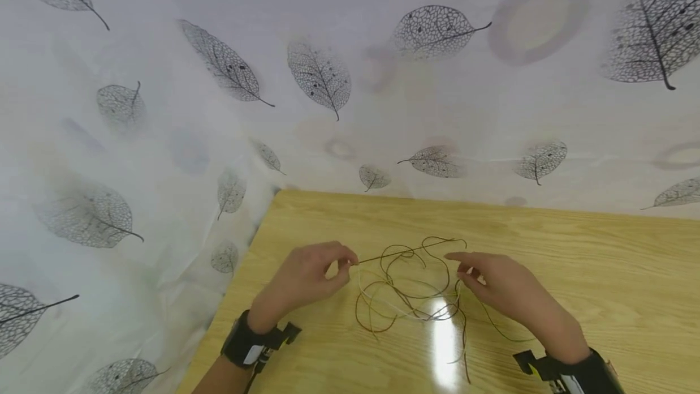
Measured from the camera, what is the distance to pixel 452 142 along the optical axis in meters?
0.496

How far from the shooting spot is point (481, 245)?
570mm

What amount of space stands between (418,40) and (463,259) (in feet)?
1.162

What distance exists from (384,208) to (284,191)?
0.295 metres

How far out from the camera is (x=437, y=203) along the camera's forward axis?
65.0 cm

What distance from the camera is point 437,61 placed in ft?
1.226

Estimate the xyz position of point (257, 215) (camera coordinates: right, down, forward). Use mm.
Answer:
(-249, 55, 721)

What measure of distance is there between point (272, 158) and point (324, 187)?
15.9 cm

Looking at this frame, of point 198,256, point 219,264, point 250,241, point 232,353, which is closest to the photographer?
point 232,353

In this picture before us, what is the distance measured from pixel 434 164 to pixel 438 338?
369mm

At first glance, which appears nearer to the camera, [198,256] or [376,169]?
[198,256]

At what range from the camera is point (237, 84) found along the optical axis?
47.1 centimetres

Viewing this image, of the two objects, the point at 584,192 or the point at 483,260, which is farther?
the point at 584,192

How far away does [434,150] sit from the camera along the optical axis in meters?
0.528

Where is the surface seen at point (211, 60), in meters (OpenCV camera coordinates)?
(-0.227, -0.248, 0.443)

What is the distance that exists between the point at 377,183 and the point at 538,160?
0.330m

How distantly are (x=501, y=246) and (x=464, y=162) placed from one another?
21.6 cm

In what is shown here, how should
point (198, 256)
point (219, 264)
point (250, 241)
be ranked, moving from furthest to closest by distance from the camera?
point (250, 241) → point (219, 264) → point (198, 256)

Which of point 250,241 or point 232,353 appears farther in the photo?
point 250,241

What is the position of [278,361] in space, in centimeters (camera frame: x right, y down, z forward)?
(-13.5, 34.2, 50.0)

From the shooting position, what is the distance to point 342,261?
444mm

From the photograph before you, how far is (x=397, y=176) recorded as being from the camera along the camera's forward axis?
2.028ft

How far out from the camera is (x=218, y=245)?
21.73 inches
